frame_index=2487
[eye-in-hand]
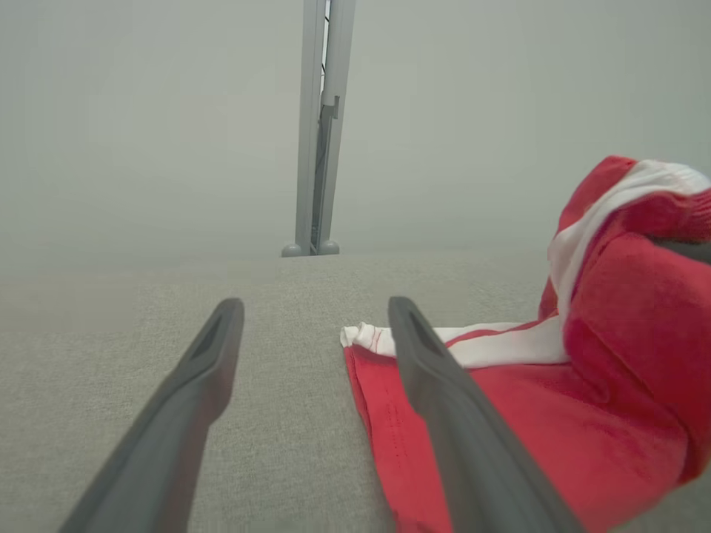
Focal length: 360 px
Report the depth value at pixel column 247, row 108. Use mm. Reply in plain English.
The camera is separated from pixel column 247, row 108 by 565 millimeters.

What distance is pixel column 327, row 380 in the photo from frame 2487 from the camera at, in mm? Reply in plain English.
The camera depth at pixel column 327, row 380 in the photo from frame 2487 is 244 millimeters.

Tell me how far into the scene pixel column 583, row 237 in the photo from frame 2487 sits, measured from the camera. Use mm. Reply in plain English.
In camera coordinates, pixel column 583, row 237 in the photo from frame 2487 has a depth of 185 millimeters.

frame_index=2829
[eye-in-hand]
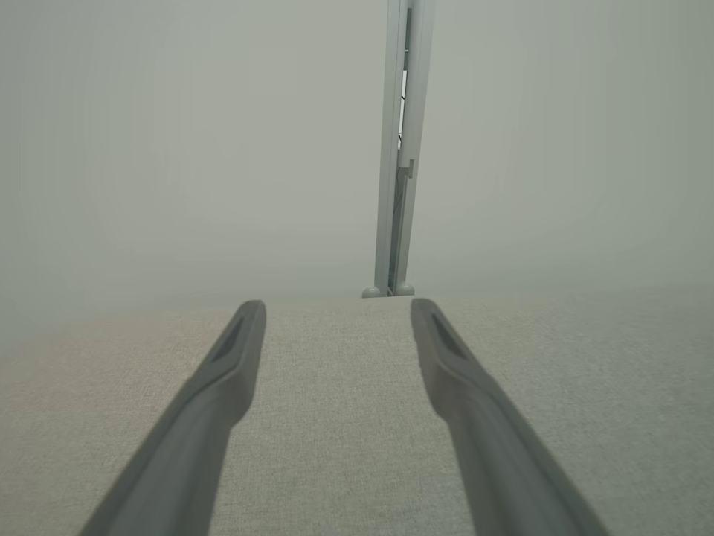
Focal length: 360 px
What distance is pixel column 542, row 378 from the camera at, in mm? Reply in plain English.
Looking through the camera, pixel column 542, row 378 is about 339 millimeters away.

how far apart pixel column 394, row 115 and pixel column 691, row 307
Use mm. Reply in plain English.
The distance from pixel column 394, row 115 to pixel column 691, row 307 is 542 millimeters.

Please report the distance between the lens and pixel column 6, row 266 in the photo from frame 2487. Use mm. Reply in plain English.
Looking through the camera, pixel column 6, row 266 in the photo from frame 2487 is about 557 millimeters away.

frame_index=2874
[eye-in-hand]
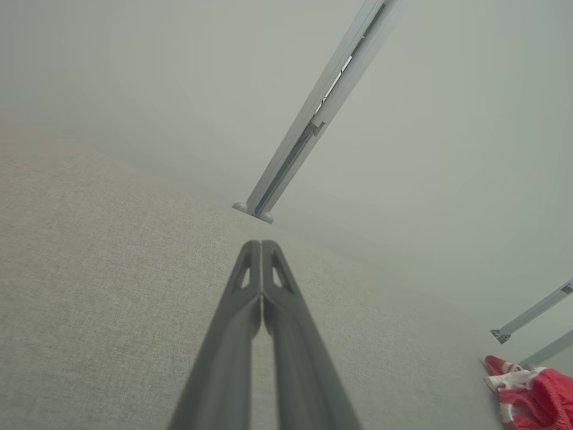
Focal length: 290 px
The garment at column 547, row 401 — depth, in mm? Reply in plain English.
Seen from the camera, the garment at column 547, row 401 lies at a depth of 359 millimeters.

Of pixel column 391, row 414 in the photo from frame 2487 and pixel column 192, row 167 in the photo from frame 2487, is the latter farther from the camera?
yes

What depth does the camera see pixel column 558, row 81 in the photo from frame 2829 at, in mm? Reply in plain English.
The depth of pixel column 558, row 81 in the photo from frame 2829 is 683 millimeters.

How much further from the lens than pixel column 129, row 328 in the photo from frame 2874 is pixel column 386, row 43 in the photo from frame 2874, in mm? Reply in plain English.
Depth-wise, pixel column 386, row 43 in the photo from frame 2874 exceeds pixel column 129, row 328 in the photo from frame 2874 by 417 millimeters.

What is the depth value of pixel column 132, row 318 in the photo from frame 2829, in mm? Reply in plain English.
The distance from the camera to pixel column 132, row 318 in the photo from frame 2829 is 437 millimeters.

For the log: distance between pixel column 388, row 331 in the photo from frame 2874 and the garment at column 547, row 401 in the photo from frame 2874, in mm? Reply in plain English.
The segment joining pixel column 388, row 331 in the photo from frame 2874 and the garment at column 547, row 401 in the photo from frame 2874 has a length of 205 millimeters.

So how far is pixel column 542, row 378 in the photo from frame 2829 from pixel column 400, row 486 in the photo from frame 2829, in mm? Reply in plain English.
Pixel column 542, row 378 in the photo from frame 2829 and pixel column 400, row 486 in the photo from frame 2829 sit about 182 millimeters from each other.

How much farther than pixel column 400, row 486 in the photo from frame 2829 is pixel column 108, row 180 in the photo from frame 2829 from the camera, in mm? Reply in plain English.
Subtracting the depth of pixel column 400, row 486 in the photo from frame 2829 from that of pixel column 108, row 180 in the photo from frame 2829 gives 405 millimeters.

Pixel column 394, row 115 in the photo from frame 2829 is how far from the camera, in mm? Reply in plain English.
The estimated depth of pixel column 394, row 115 in the photo from frame 2829 from the camera is 671 millimeters.

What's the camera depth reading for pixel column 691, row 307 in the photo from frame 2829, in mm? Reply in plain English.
Looking through the camera, pixel column 691, row 307 in the photo from frame 2829 is about 507 millimeters away.

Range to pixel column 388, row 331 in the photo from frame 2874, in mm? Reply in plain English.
Looking through the camera, pixel column 388, row 331 in the photo from frame 2874 is about 399 millimeters away.

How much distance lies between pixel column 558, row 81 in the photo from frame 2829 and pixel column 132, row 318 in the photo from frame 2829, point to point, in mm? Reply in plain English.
Measured point to point, pixel column 558, row 81 in the photo from frame 2829 and pixel column 132, row 318 in the photo from frame 2829 are 800 millimeters apart.

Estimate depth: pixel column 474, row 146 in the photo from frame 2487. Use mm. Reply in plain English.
Pixel column 474, row 146 in the photo from frame 2487 appears at a camera distance of 716 millimeters.

